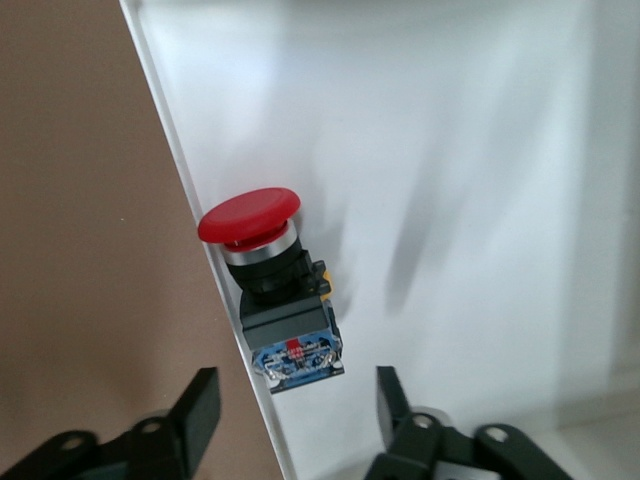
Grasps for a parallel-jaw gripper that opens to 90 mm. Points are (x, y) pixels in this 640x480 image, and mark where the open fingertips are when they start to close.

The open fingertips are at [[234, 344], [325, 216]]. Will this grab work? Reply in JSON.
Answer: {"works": true}

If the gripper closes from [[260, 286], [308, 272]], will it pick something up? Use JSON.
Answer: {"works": false, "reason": "too_narrow"}

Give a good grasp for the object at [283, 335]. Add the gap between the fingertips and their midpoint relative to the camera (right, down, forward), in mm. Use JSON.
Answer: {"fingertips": [[220, 297], [348, 260]], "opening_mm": 62, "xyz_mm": [-18, 18, 180]}

